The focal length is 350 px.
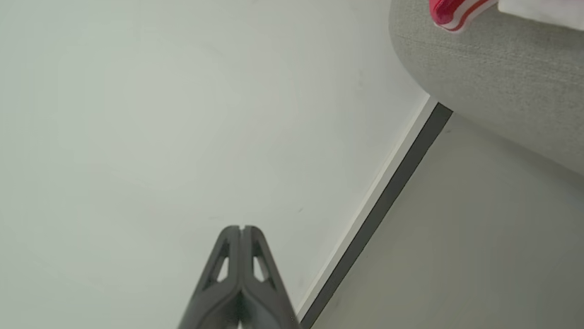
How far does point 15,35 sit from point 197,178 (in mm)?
381

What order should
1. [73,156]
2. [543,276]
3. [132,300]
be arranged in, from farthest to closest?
1. [132,300]
2. [73,156]
3. [543,276]

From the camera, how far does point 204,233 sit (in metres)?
0.723

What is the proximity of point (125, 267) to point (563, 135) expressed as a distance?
2.522 feet

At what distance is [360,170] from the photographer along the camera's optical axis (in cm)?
73.9

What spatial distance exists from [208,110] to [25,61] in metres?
0.313

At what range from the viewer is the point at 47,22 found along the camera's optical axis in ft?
1.737

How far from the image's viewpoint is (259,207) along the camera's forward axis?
0.726 metres

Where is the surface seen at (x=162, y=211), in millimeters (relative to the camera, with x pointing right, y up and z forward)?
(-271, -97, 685)

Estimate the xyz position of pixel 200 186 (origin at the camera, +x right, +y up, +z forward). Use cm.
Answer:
(-18.6, -4.3, 68.2)

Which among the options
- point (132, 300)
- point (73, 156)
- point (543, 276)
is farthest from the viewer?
point (132, 300)

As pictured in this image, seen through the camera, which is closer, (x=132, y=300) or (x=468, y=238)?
(x=468, y=238)

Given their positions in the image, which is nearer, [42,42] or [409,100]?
[42,42]

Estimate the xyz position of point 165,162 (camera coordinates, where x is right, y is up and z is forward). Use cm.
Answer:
(-24.5, 0.6, 65.1)

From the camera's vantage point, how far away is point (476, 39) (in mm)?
277

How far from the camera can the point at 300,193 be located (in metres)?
0.732

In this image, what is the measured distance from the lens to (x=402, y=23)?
381 millimetres

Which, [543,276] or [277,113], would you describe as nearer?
[543,276]

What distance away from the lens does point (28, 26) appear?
52.6 centimetres

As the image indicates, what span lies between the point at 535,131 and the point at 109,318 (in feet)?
2.910

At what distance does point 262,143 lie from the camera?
67.6cm

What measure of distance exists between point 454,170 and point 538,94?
491 mm

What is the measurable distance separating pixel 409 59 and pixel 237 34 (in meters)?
0.318
